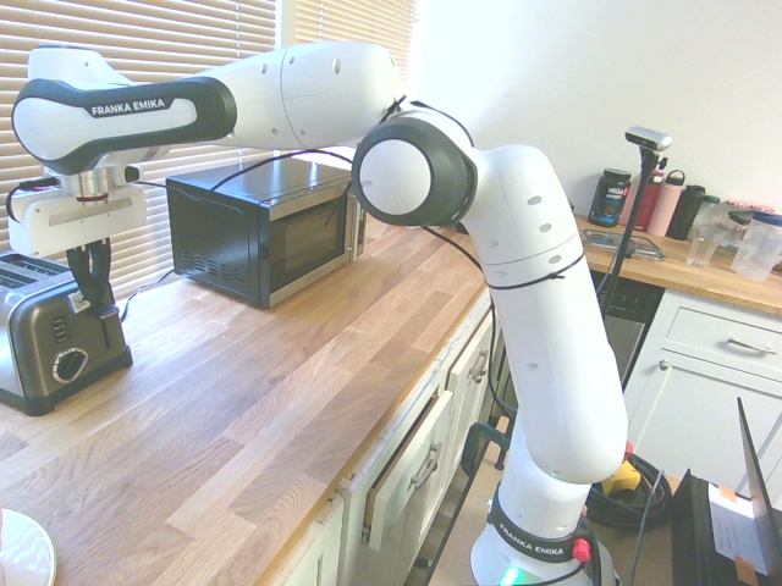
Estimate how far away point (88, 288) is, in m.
0.718
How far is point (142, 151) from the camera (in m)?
0.596
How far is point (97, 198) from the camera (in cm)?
66.6
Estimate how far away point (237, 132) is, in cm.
49.9
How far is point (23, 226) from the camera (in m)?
0.597
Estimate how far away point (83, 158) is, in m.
0.514
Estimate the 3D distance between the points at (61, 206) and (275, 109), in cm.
35.6
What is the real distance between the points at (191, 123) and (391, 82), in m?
0.207
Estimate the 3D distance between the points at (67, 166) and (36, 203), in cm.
12.3
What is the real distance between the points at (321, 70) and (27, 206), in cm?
41.6
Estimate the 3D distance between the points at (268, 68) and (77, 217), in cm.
37.6
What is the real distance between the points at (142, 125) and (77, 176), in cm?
21.1
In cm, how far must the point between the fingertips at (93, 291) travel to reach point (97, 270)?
3.4
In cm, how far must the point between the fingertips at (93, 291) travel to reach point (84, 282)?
3.5
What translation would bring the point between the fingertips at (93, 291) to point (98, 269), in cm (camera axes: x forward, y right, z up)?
-0.8, 1.3, 3.4
